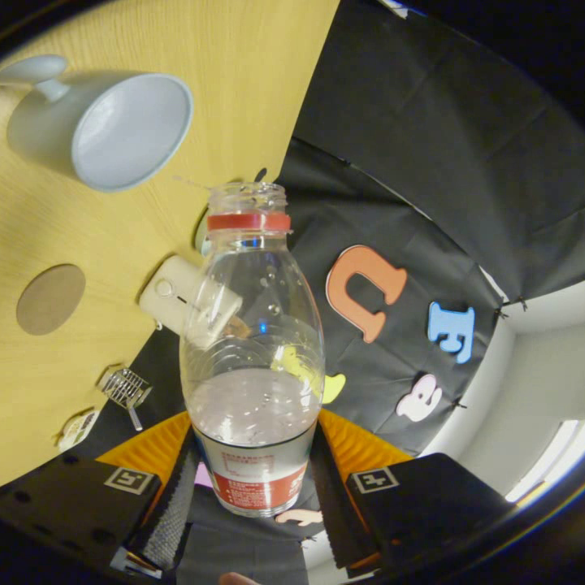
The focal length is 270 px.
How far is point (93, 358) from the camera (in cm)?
49.1
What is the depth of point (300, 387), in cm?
9.6
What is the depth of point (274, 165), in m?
0.667
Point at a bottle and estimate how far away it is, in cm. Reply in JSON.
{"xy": [251, 334], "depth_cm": 9.3}
